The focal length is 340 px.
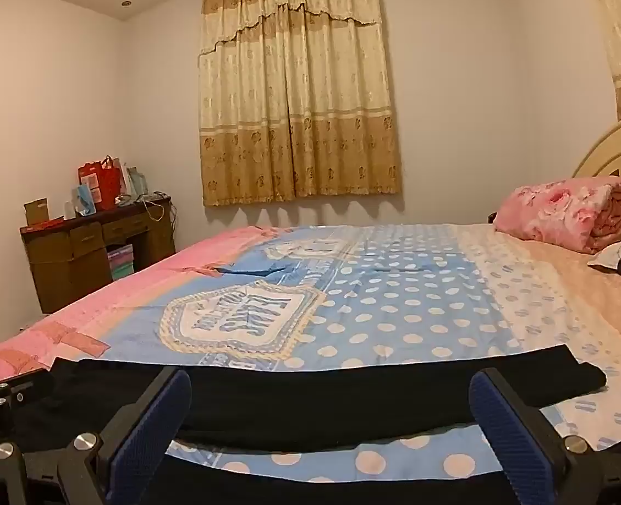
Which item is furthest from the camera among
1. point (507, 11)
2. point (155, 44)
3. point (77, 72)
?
point (155, 44)

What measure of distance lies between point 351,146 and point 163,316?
190.0cm

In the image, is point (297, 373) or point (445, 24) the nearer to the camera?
point (297, 373)

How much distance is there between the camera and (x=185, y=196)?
266.8cm

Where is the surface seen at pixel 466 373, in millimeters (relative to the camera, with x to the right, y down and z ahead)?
(210, 162, 401)

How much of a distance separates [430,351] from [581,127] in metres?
1.64

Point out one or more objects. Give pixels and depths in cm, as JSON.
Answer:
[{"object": "black pants", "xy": [325, 405], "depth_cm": 37.7}, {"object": "bed", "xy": [435, 300], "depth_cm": 65.5}]

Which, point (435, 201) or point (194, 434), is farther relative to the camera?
point (435, 201)

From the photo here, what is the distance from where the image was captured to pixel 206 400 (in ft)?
1.32

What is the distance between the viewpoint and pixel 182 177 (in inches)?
103.77

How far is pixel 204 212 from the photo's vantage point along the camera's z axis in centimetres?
266.2

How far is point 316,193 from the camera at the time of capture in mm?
2367

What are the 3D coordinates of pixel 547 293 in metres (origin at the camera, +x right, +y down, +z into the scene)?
(0.518, 0.084, 0.608)

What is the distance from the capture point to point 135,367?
1.553ft

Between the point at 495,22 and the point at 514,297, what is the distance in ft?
7.73

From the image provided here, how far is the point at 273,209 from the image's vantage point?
2537mm

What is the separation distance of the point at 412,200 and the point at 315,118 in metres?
0.89

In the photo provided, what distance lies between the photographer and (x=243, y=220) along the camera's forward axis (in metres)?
2.60
